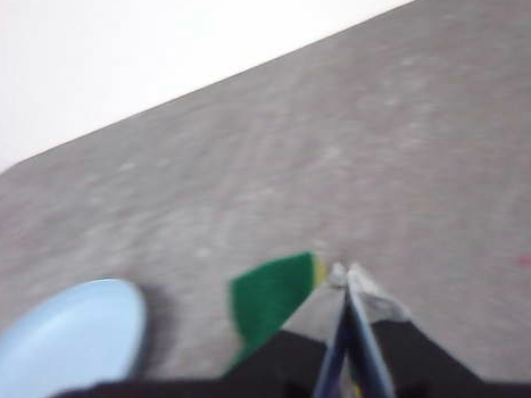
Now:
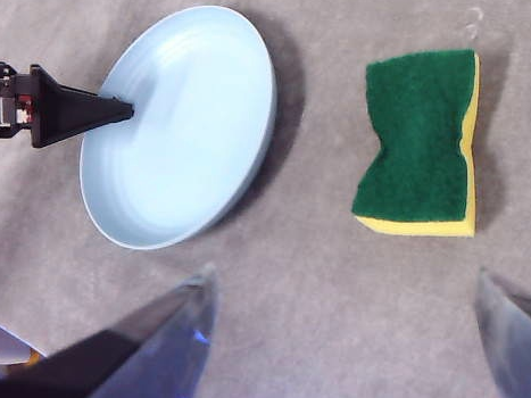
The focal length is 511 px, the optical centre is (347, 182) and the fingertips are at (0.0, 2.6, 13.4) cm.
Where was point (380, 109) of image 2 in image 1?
[241, 309]
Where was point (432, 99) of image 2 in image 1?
[282, 289]
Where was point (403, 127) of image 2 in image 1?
[260, 316]
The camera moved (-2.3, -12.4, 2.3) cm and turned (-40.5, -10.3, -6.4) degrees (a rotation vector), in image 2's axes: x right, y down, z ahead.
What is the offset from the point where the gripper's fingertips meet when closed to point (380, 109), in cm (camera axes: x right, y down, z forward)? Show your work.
Match in image 1: (241, 309)
Lens distortion: small
Without the rotation = (241, 309) rotated by (40.5, 10.3, 6.4) degrees = (341, -81)
Shift in y = -81 - 109 = -190 px
Pixels from centre = -81 - 182 = -263 px
Depth = (focal length * move down - pixels from centre * move ahead) / shift = (511 * (-12.4) - (-263) * 2.3) / (-190) = (-6336.4 - (-604.9)) / (-190) = -5731.5 / (-190) = 30.2 cm
Right of the camera = (x - centre x) * depth / focal length = (380 - 347) * 30.2 / 511 = 2.0 cm
Down from the camera = (y - centre y) * depth / focal length = (109 - 182) * 30.2 / 511 = -4.3 cm
From the fingertips = (right, down, depth) - fingertips = (2.0, -4.3, 30.2) - (0.0, 2.6, 13.4) = (2.0, -6.9, 16.8) cm
Is that point where the fingertips would close? no
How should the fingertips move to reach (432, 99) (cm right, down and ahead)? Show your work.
Match in image 1: (282, 289)
Lens distortion: small
Without the rotation = (282, 289) rotated by (40.5, 10.3, 6.4) degrees = (386, -101)
Shift in y = -101 - 99 = -200 px
Pixels from centre = -101 - 182 = -283 px
Depth = (focal length * move down - pixels from centre * move ahead) / shift = (511 * (-12.4) - (-283) * 2.3) / (-200) = (-6336.4 - (-650.9)) / (-200) = -5685.5 / (-200) = 28.4 cm
Right of the camera = (x - centre x) * depth / focal length = (432 - 347) * 28.4 / 511 = 4.7 cm
Down from the camera = (y - centre y) * depth / focal length = (99 - 182) * 28.4 / 511 = -4.6 cm
From the fingertips = (right, down, depth) - fingertips = (4.7, -4.6, 28.4) - (0.0, 2.6, 13.4) = (4.7, -7.2, 15.0) cm
Is that point where the fingertips would close? no
